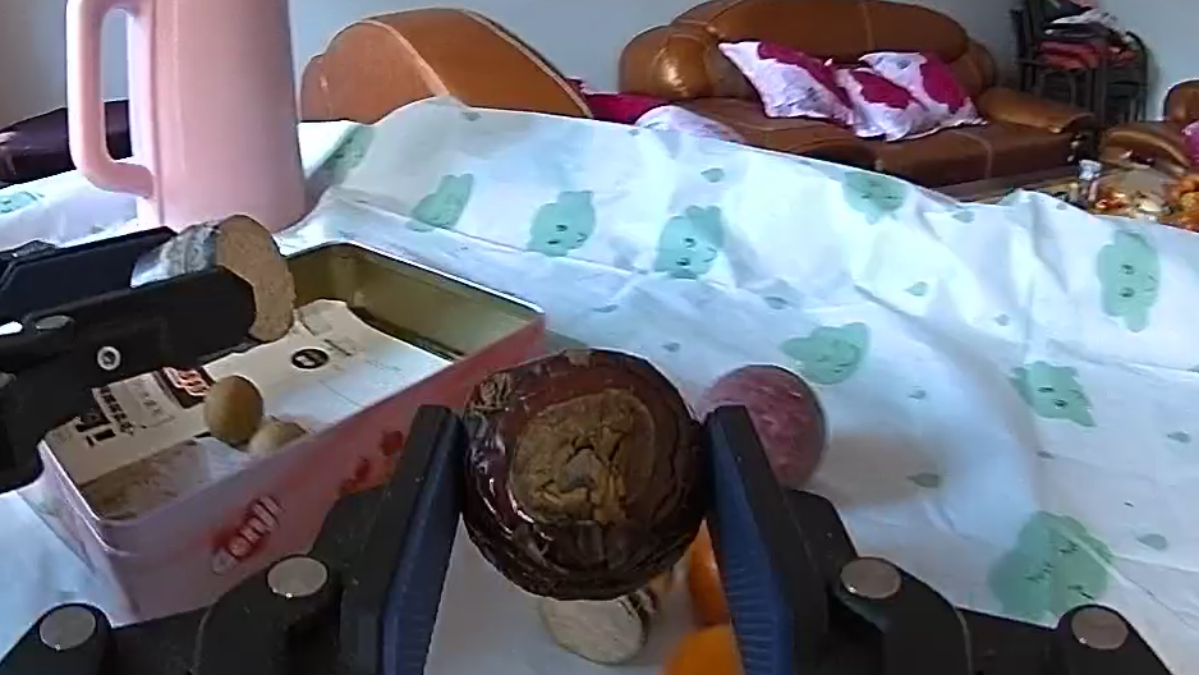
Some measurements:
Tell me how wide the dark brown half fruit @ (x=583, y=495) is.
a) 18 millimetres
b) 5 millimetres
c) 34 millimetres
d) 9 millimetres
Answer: c
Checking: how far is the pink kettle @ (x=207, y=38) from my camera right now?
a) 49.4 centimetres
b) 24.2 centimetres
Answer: a
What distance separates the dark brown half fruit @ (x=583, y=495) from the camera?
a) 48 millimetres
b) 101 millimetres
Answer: b
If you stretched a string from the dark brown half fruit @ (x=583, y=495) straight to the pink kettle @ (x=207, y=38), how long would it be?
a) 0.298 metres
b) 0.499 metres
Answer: b
